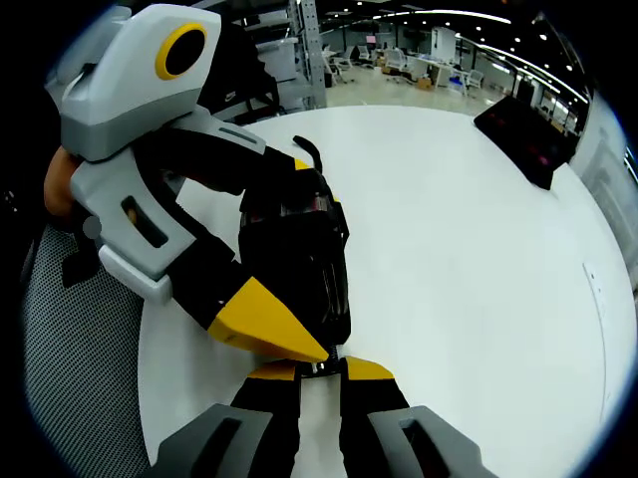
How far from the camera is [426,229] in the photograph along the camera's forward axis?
6.87 inches

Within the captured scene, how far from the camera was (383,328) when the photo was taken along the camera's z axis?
13.4 cm

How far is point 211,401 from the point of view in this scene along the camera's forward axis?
0.366ft

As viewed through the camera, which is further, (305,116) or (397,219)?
(305,116)

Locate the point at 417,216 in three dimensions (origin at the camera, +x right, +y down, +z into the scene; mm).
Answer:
(91, -35, 183)

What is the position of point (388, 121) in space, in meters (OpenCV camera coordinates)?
(0.119, -0.232, 0.306)

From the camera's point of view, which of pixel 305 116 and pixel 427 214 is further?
pixel 305 116

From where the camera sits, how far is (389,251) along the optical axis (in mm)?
166

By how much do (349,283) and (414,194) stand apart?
12.2cm

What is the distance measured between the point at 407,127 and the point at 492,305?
304 mm

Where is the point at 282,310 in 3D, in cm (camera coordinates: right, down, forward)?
(-1.4, 2.1, 7.6)

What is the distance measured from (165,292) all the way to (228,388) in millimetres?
104

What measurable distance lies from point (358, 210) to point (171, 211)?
158 mm

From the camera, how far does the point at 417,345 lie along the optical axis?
0.408 feet

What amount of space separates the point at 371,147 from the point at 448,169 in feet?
0.353

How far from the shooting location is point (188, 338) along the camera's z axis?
0.140 meters

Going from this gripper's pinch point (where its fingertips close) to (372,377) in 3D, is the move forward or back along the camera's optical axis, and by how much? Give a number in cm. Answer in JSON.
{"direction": "back", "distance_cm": 4.7}

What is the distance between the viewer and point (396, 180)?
0.697ft

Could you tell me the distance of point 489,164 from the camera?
0.233m

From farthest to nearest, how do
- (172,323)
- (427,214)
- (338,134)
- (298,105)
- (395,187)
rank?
(298,105) > (338,134) > (395,187) > (427,214) > (172,323)

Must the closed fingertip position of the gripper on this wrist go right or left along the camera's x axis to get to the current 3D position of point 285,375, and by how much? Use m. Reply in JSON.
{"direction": "left", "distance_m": 0.019}

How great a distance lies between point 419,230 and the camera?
0.572ft

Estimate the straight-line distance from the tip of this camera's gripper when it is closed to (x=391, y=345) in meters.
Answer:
0.043

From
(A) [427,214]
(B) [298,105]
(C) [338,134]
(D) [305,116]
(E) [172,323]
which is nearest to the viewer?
(E) [172,323]

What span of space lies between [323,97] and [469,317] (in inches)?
32.22

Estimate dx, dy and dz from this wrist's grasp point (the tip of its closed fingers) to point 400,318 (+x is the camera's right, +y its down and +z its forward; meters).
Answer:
(0.052, -0.016, 0.011)

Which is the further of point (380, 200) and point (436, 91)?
point (436, 91)
